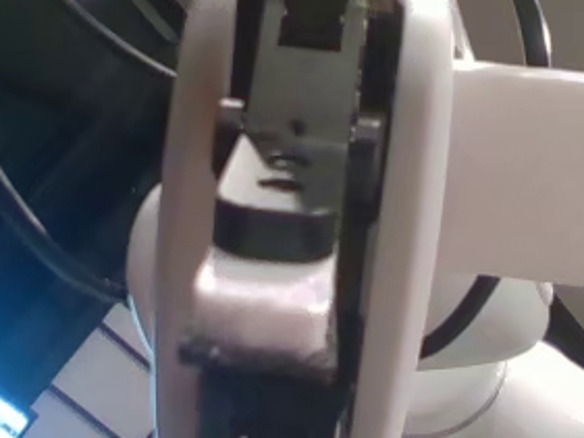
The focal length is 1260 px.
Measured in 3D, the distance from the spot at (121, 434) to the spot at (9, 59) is 1.2 m.
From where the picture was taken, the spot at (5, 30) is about 3.6 m away.
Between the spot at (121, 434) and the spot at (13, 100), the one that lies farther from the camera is the spot at (13, 100).
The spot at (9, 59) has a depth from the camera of 3.6 m.
